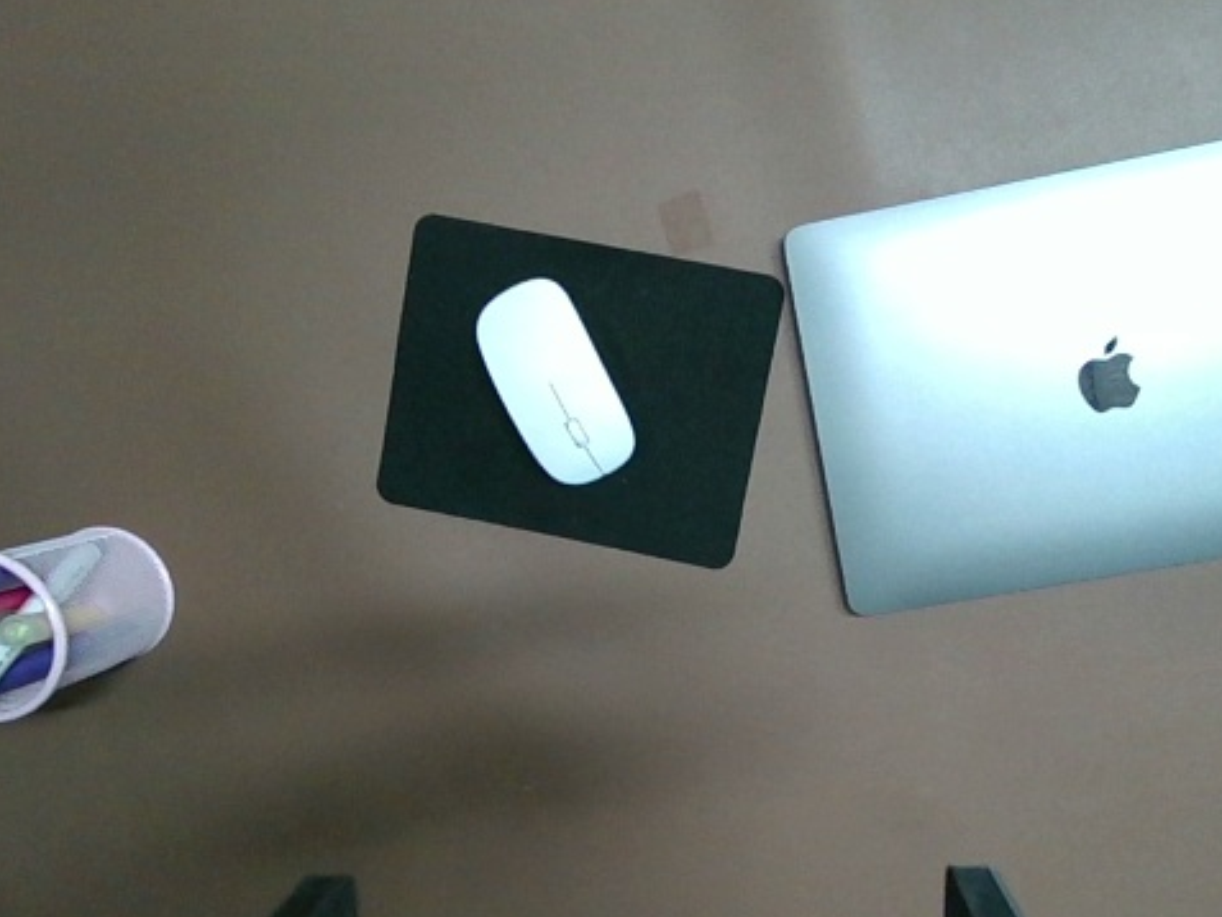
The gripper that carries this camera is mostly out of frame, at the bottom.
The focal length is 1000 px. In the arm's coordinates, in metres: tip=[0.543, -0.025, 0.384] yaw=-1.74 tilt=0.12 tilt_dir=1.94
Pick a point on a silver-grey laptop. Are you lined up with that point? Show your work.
Silver-grey laptop: pixel (1118, 367)
Spot straight below the gripper: (775, 525)
Offset right in the image: about 0.179 m
Offset up in the image: about 0.083 m
Image right, in the arm's axes = (cos(yaw), sin(yaw)) = (cos(-1.74), sin(-1.74)) = (-0.168, -0.986)
Image up, in the arm's axes = (-sin(yaw), cos(yaw)) = (0.986, -0.168)
Move = offset right * image right + offset up * image up = 0.179 * (-0.168, -0.986) + 0.083 * (0.986, -0.168) = (0.052, -0.190) m
Target = tip + move = (0.543, -0.025) + (0.052, -0.190) = (0.595, -0.215) m
Length of the move = sqrt(0.052^2 + (-0.190)^2) = 0.197 m
Lined up (within 0.02 m)? 0.197 >= 0.02, so no
